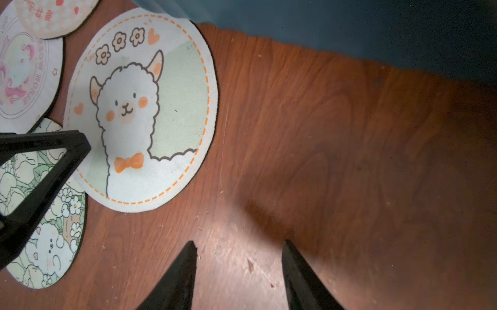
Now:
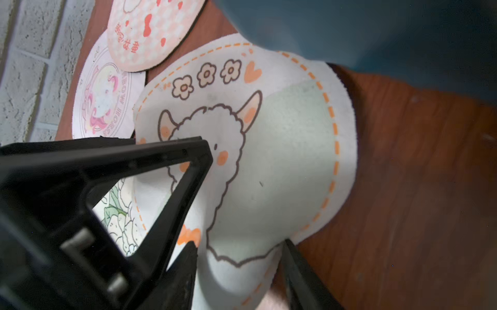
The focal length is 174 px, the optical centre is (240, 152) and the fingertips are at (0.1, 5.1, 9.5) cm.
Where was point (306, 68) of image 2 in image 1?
[186, 32]
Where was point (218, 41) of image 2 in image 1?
[125, 14]
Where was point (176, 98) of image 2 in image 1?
[99, 65]
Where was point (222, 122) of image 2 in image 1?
[136, 76]
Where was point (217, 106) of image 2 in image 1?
[130, 65]
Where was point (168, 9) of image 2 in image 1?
out of view
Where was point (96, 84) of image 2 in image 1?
[8, 55]
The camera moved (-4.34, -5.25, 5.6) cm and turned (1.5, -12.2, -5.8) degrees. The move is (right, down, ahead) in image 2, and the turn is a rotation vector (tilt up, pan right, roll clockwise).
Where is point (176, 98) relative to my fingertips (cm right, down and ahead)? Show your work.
Match in image 1: (99, 65)
Lens distortion: small, but non-square pixels can throw off triangulation
Estimated depth ~ 14.2 cm
Right of the camera ~ -5.2 cm
Down from the camera ~ -4.1 cm
From the fingertips = (right, down, depth) - fingertips = (-5.2, -4.1, 14.2) - (0.1, 5.1, 9.5) = (-5.3, -9.2, 4.7) cm
If I closed now, would that point be between the fingertips? no
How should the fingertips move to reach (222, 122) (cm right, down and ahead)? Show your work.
Match in image 1: (136, 76)
Lens distortion: small, but non-square pixels can throw off triangulation
Estimated depth ~ 11.8 cm
Right of the camera = (x - centre x) * depth / focal length = (222 - 240) * 11.8 / 174 = -1.2 cm
Down from the camera = (y - centre y) * depth / focal length = (122 - 152) * 11.8 / 174 = -2.0 cm
From the fingertips = (right, down, depth) - fingertips = (-1.2, -2.0, 11.8) - (0.1, 5.1, 9.5) = (-1.3, -7.1, 2.3) cm
If I closed now, would that point be between the fingertips? no
